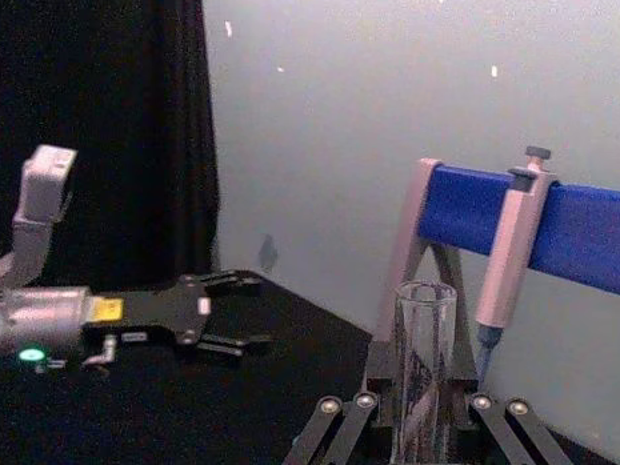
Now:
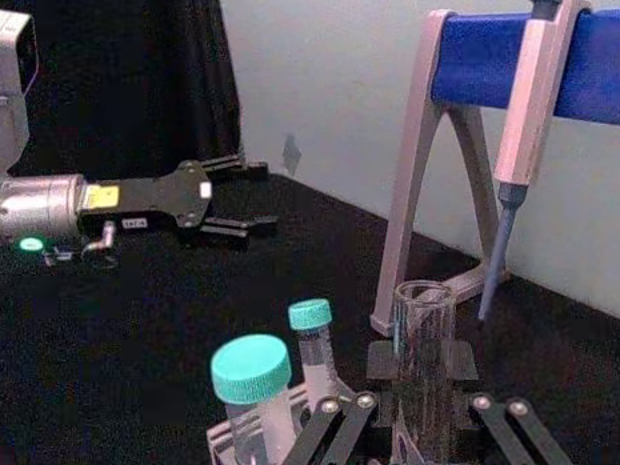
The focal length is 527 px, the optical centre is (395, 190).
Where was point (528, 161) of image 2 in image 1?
[505, 307]
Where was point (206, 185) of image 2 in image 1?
[204, 301]
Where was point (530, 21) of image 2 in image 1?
[510, 191]
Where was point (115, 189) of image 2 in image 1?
[118, 303]
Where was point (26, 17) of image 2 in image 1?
[72, 154]
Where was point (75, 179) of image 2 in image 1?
[83, 291]
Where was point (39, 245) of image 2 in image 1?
[39, 356]
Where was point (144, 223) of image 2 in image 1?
[144, 337]
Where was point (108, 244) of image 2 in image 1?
[109, 358]
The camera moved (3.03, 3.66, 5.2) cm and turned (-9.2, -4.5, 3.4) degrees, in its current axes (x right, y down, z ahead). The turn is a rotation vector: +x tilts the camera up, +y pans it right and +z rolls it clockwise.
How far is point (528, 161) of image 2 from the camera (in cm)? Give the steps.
Match in image 1: (505, 307)
Lens distortion: small
Corrected for the turn = (505, 307) rotated by (9.2, 4.5, -3.4) degrees = (550, 214)
Parallax in y = 214 − 161 = 53 px
Pixels from centre = 214 − 190 = 24 px
Depth = (focal length × move down − pixels from centre × move ahead) / parallax = (527 × 3.66 − 24 × 5.2) / 53 = (1928.82 − 124.8) / 53 = 1804.02 / 53 = 34.0 cm
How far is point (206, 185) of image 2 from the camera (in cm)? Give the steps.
Match in image 1: (204, 301)
Lens distortion: small
Corrected for the turn = (204, 301) rotated by (9.2, 4.5, -3.4) degrees = (257, 223)
Parallax in x = 257 − 206 = 51 px
Pixels from centre = 257 − 395 = -138 px
Depth = (focal length × move right − pixels from centre × move ahead) / parallax = (527 × 3.03 − (-138) × 5.2) / 51 = (1596.81 − (-717.6)) / 51 = 2314.41 / 51 = 45.4 cm
